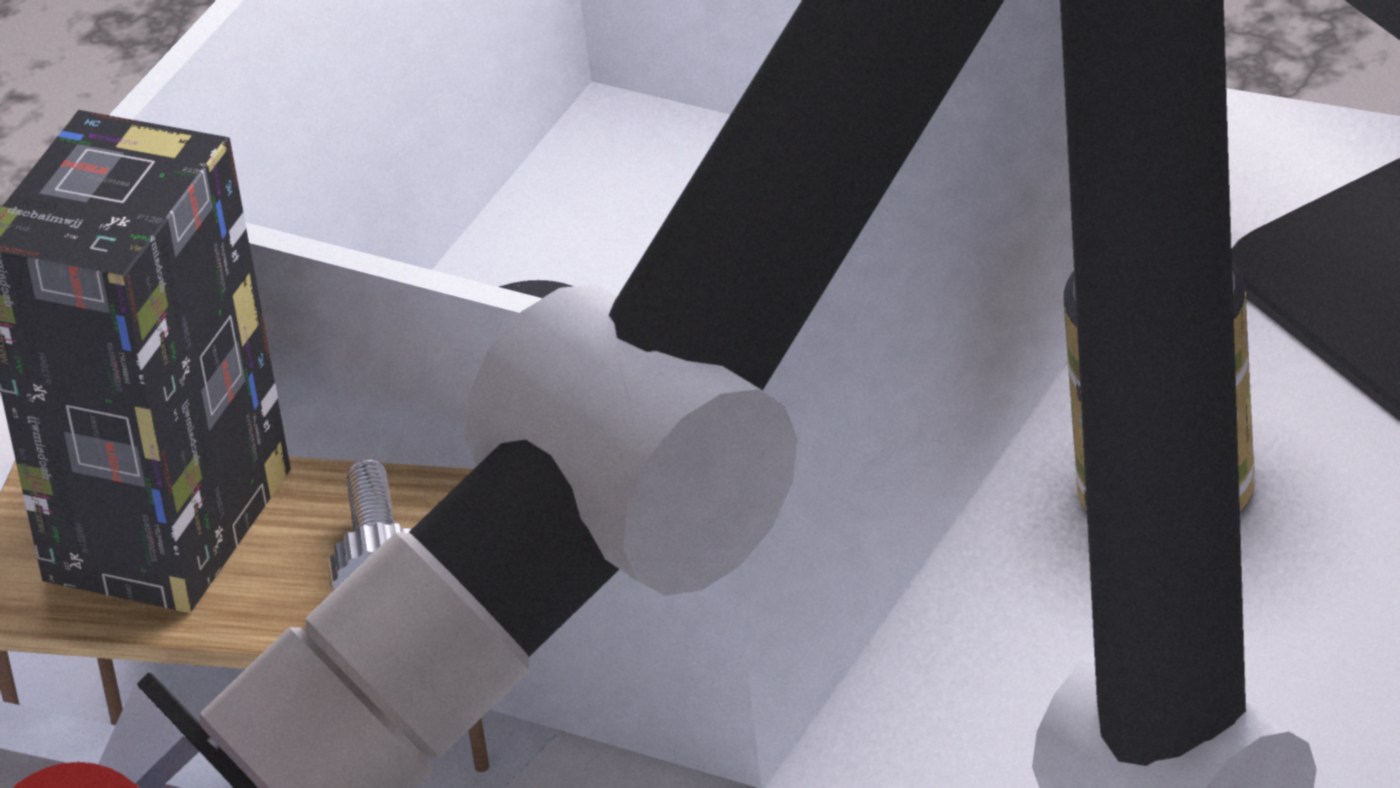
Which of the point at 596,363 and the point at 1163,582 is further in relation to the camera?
the point at 1163,582

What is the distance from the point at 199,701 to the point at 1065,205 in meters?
0.42

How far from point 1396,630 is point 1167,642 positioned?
1.011 ft

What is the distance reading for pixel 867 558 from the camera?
238.2cm

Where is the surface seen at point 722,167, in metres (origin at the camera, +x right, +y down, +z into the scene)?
(0.007, -0.070, 1.824)

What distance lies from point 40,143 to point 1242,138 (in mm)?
1467

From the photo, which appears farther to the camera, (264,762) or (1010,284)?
(1010,284)

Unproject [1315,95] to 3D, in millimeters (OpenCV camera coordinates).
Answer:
(402, -195, 3841)

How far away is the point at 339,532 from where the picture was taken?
88.77 inches

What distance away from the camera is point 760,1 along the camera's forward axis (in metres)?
2.63

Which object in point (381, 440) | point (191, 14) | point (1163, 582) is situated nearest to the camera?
point (1163, 582)

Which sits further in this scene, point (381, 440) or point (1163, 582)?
point (381, 440)

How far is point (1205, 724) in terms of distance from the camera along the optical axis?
2.12 metres

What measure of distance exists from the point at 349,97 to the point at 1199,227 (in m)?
0.62

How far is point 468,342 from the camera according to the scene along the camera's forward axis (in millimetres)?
2260

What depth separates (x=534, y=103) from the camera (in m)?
2.67

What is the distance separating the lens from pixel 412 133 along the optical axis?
257.0 cm

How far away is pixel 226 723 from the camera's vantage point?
181.0 centimetres

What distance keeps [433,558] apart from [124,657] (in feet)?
1.44

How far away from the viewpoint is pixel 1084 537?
8.005 feet

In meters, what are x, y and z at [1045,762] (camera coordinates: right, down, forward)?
(0.127, 0.136, 2.166)

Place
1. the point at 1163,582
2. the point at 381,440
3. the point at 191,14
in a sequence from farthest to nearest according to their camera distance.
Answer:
the point at 191,14
the point at 381,440
the point at 1163,582

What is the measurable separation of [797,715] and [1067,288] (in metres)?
0.21
